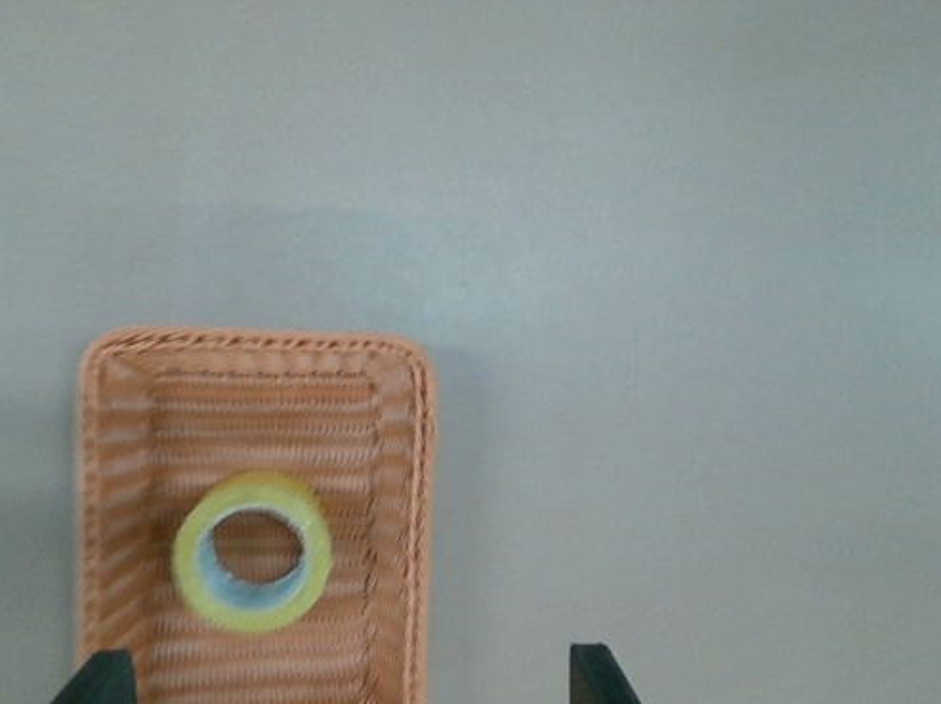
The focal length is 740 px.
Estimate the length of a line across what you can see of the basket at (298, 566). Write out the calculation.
Physical span ≈ 24.5 cm
Edges: (79, 564), (428, 568)
Span in pixels = √((428 - 79)² + (568 - 564)²) = 349 px
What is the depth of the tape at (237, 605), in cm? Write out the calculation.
Physical span ≈ 11.6 cm
Edges: (251, 472), (251, 630)
Span in pixels = 630 - 472 = 158 px
Distance = focal length · physical span / span in pixels = 740 · 11.6 / 158 = 54.3 cm
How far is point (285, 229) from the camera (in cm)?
56.1
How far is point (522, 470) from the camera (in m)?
0.594
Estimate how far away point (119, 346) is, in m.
0.507
